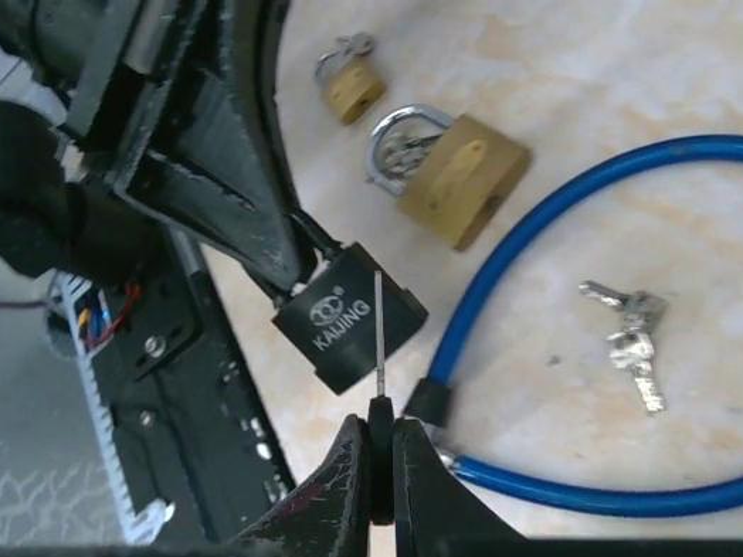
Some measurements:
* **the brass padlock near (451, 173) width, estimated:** 65mm
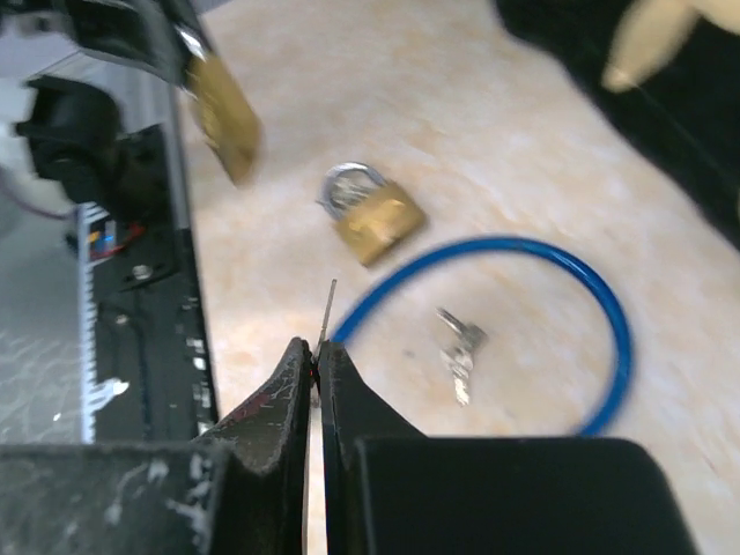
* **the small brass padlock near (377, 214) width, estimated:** 63mm
